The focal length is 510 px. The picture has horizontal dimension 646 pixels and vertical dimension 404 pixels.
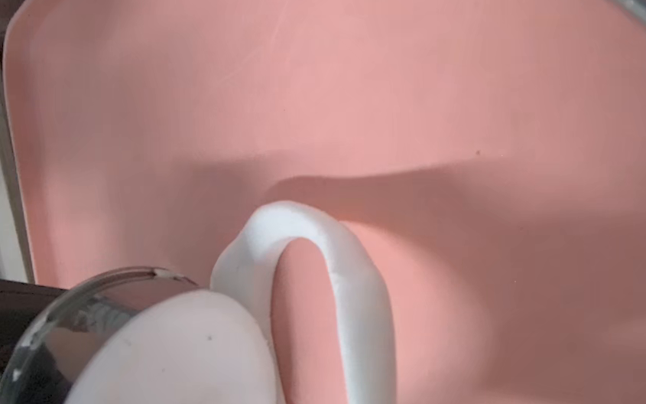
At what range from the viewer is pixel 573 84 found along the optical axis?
95 mm

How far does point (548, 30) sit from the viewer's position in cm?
9.7

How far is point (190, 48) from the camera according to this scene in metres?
0.190

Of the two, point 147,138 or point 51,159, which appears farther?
point 51,159

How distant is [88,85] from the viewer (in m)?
0.257

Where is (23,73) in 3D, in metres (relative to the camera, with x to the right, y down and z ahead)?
(-0.167, -0.067, 0.310)

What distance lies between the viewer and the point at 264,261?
0.163 metres

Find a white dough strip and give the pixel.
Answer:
(358, 316)

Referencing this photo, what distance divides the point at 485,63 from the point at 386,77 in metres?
0.027

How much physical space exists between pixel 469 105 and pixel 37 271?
28.4 cm

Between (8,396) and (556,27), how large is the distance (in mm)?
147

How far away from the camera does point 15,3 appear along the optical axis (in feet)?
1.086

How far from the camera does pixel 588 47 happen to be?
9.2 centimetres

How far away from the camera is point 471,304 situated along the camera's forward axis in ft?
0.382

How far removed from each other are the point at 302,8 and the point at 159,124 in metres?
0.091

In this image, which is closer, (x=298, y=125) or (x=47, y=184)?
(x=298, y=125)

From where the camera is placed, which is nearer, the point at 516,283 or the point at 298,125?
the point at 516,283

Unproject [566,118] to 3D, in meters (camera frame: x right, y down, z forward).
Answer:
(0.048, -0.015, 0.096)
